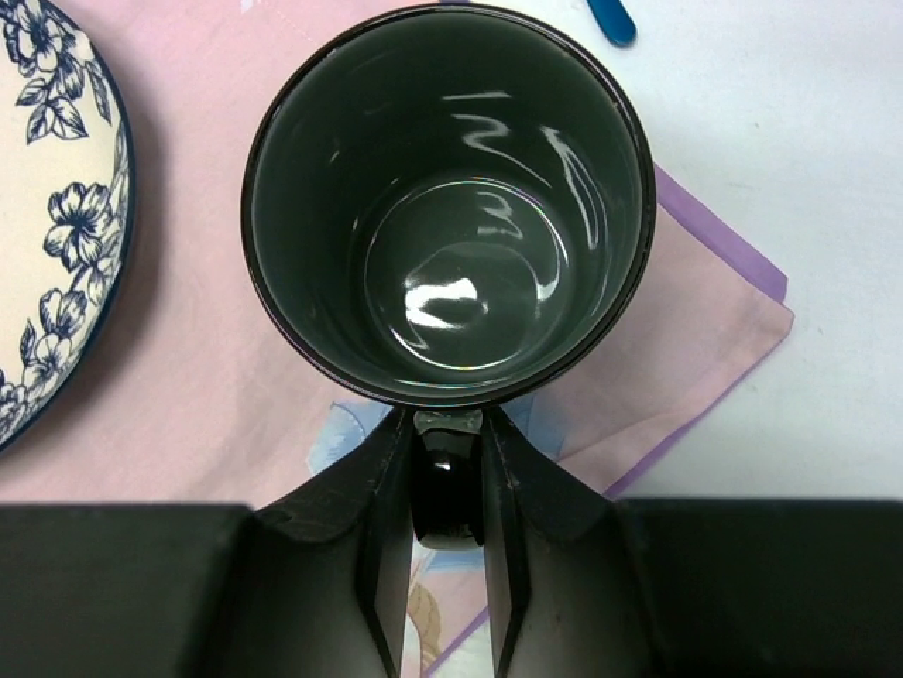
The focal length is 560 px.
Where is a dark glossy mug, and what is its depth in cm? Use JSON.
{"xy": [449, 197], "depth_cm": 15.8}
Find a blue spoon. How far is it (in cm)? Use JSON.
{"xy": [618, 21], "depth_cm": 20.6}
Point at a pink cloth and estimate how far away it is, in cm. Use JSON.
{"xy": [189, 403], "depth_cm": 20.7}
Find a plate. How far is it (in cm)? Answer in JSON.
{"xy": [67, 168], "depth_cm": 22.3}
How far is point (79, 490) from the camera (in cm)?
20.9
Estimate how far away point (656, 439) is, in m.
0.186
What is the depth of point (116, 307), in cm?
21.5
